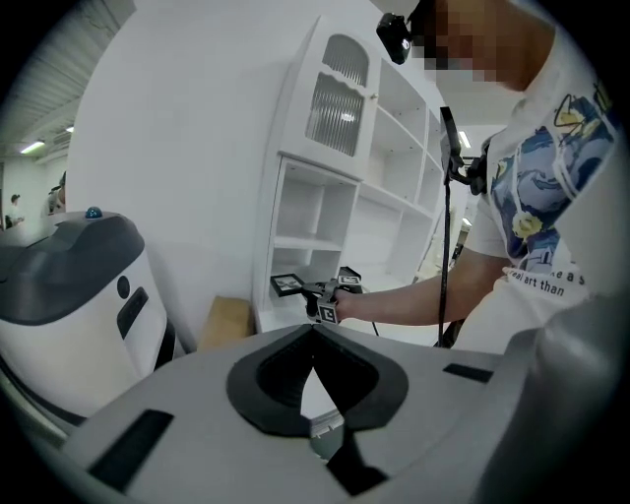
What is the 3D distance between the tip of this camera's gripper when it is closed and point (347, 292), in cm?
29.3

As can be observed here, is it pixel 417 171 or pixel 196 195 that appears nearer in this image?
pixel 196 195

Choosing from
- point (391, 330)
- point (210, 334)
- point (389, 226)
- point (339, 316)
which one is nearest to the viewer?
point (339, 316)

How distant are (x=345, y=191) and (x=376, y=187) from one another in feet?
0.39

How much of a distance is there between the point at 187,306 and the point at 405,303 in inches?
33.76

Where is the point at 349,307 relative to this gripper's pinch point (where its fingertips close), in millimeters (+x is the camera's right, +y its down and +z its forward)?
(81, 81, 230)

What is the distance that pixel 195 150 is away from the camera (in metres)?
0.40

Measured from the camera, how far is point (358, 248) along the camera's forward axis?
2.905 feet

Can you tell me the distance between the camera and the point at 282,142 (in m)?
0.33

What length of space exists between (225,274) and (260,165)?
18.51 inches

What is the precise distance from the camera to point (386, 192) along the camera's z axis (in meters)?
0.52

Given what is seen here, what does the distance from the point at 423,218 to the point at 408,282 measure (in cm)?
45.1

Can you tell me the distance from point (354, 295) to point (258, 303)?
33.8cm

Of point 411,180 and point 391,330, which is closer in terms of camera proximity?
point 391,330

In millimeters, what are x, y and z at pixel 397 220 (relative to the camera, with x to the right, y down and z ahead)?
(593, -224, 952)

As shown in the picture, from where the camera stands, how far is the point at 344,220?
1.751 feet

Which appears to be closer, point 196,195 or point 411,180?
point 196,195

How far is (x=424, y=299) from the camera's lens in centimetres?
23.8

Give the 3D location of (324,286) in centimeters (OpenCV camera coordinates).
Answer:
(3.3, 10.2, 42.2)

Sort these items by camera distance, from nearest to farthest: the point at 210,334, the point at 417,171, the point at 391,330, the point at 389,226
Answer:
1. the point at 210,334
2. the point at 391,330
3. the point at 417,171
4. the point at 389,226

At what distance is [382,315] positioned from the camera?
11.74 inches

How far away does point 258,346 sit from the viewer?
7.1 centimetres

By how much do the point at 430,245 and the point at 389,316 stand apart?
1474 mm

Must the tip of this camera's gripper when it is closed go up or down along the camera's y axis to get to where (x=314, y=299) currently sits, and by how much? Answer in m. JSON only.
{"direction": "down", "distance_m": 0.087}

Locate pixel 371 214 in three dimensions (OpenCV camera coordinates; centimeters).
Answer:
(34.9, -22.5, 83.5)

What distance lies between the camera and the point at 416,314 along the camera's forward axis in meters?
0.25

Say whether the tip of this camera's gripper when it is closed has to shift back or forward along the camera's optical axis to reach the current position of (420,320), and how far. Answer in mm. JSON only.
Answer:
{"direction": "forward", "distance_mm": 134}
